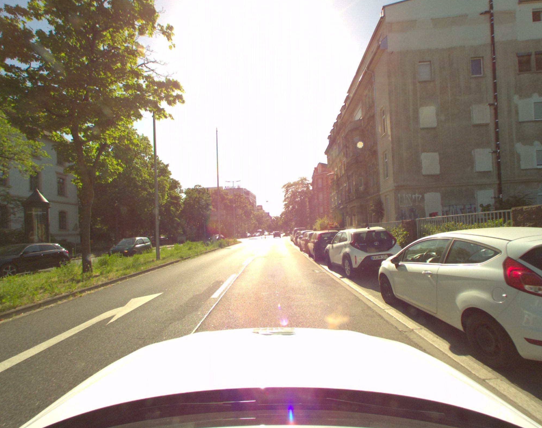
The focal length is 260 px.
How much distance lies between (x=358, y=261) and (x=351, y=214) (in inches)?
945

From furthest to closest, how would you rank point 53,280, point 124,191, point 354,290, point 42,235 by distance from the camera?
point 124,191, point 42,235, point 53,280, point 354,290

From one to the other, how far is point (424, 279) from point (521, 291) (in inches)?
55.0

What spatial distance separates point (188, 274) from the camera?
9.55m

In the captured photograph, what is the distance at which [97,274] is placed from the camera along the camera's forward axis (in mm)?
8642

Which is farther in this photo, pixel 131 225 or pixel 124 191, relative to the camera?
pixel 131 225

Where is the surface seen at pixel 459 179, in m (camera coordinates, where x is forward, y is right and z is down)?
(20.51, 14.58, -2.61)

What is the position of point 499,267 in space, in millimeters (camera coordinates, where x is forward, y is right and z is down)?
(2809, 2463, 574)

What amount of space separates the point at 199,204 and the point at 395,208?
154ft

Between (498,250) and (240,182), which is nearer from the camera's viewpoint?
(498,250)

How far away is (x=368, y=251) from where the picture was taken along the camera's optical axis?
307 inches

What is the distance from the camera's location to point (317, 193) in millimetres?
68504

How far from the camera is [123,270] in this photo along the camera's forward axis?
31.5 ft

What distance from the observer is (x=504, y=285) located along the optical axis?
2.69m

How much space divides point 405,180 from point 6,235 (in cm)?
3317

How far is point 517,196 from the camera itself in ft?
65.9

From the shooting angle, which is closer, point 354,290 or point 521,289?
point 521,289

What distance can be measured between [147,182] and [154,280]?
3645cm

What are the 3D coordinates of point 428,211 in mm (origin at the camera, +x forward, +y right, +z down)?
(20505, 12202, -140)

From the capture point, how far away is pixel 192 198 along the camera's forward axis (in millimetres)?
58615

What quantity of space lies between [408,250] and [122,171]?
31.0 ft

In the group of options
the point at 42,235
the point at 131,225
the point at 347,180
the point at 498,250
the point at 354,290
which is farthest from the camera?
the point at 131,225

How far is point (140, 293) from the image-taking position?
6549 millimetres
